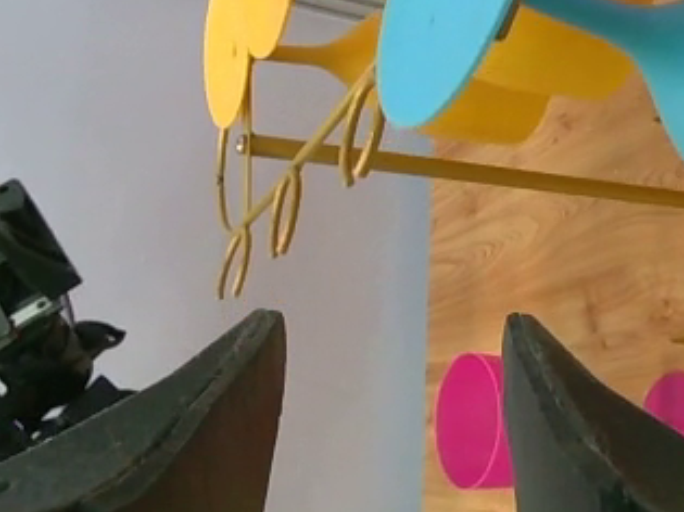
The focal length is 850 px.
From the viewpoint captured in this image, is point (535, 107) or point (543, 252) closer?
point (535, 107)

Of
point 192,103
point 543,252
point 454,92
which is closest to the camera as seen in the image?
point 454,92

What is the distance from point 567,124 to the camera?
740mm

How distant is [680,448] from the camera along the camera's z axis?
0.283ft

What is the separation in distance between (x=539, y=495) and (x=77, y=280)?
446 millimetres

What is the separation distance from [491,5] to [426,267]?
92.3 cm

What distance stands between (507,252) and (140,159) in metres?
0.430

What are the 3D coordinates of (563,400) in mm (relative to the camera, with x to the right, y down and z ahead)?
(27, 18, 101)

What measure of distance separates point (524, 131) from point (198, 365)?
0.366 metres

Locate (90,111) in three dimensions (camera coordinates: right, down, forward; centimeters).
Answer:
(-27.7, -16.1, 96.4)

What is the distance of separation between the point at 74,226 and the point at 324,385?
0.329 meters

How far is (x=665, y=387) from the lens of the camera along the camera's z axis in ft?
1.894

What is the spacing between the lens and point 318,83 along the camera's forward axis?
1062 mm

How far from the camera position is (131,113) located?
979 millimetres

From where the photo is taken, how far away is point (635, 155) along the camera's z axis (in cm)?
64.4

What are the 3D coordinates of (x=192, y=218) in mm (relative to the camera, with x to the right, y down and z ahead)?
(-168, -44, 983)

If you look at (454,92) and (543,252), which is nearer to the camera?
(454,92)

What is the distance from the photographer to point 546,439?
9.9 cm

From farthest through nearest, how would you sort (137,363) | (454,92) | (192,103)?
(192,103) > (137,363) > (454,92)

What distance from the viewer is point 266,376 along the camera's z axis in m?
0.135

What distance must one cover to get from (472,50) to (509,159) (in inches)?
27.67

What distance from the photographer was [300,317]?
1.005 metres

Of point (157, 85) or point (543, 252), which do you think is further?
point (157, 85)
